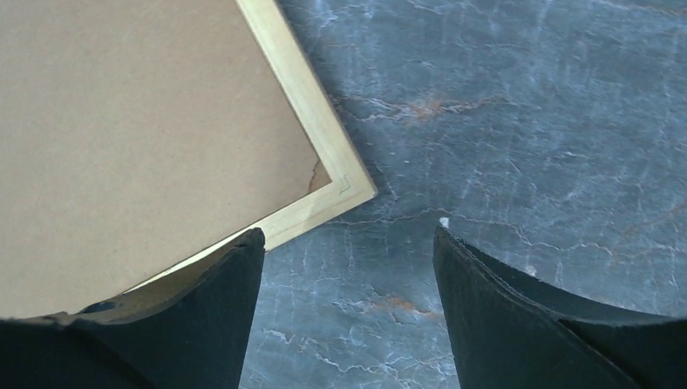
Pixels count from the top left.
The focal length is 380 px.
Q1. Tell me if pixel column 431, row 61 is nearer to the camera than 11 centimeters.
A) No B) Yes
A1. A

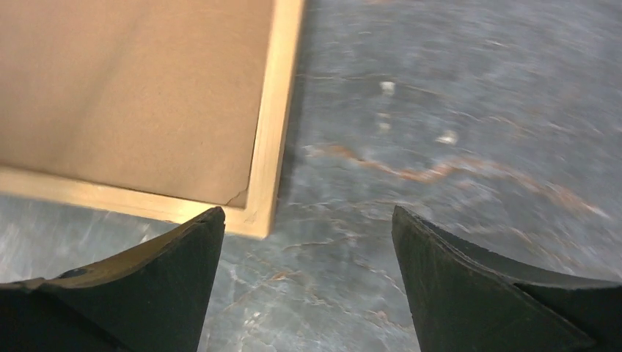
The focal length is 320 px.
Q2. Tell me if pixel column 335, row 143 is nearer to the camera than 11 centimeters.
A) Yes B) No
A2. B

